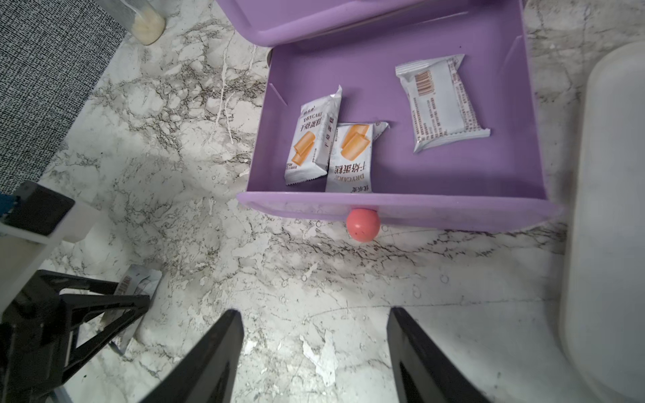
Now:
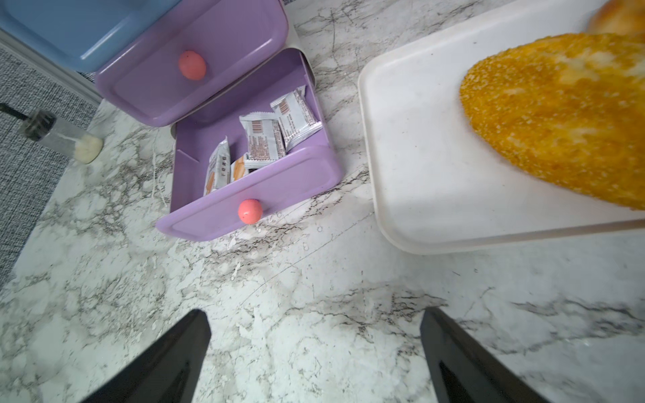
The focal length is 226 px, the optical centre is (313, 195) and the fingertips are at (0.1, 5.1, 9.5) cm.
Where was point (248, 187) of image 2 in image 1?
[373, 205]
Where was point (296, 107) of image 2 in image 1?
[448, 90]
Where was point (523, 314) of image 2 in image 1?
out of view
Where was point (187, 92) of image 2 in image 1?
[314, 9]
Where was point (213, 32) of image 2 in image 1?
out of view
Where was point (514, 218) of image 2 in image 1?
out of view
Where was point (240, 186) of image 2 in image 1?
[362, 200]
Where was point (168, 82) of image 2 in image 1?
out of view
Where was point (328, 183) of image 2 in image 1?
[484, 228]
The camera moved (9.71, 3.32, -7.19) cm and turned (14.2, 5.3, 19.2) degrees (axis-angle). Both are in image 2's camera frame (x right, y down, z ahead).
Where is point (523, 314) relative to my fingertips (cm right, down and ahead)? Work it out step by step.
Same point in image 1: out of view, so can't triangulate
Depth ≈ 15.1 cm
Right of the camera ≈ 14.1 cm
Down from the camera ≈ 7.4 cm
From the fingertips = (right, down, depth) - fingertips = (14.1, 7.4, 15.1) - (0.1, 5.1, 9.5) = (14.0, 2.3, 5.6) cm
Would closing now pinch that exact spot? no
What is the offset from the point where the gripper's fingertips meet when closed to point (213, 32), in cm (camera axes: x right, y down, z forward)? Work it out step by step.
Same point in image 1: out of view, so can't triangulate
Depth ≈ 21.1 cm
Right of the camera ≈ -9.4 cm
Down from the camera ≈ -14.2 cm
From the fingertips = (right, down, depth) - fingertips = (-9.4, -14.2, 21.1) - (0.1, 5.1, 9.5) = (-9.5, -19.3, 11.6) cm
Would closing now pinch that exact spot? no
